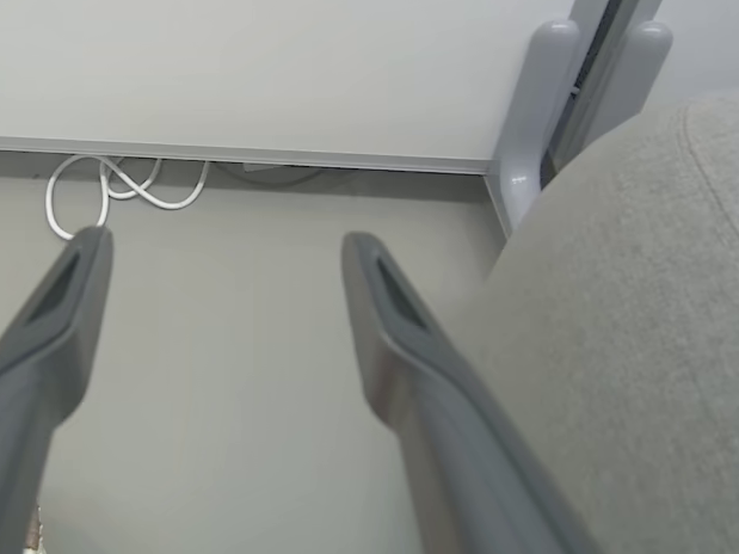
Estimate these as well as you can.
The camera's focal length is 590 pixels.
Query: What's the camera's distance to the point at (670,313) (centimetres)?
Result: 23.6
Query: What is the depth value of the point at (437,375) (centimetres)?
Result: 8.1
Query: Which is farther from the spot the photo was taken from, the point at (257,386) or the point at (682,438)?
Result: point at (257,386)
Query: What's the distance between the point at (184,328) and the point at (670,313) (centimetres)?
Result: 43.3
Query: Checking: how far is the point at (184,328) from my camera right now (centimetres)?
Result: 56.0
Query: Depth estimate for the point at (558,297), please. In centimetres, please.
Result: 29.5
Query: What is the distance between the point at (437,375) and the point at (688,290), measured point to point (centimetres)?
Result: 18.5
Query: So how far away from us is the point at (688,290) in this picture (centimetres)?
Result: 23.5
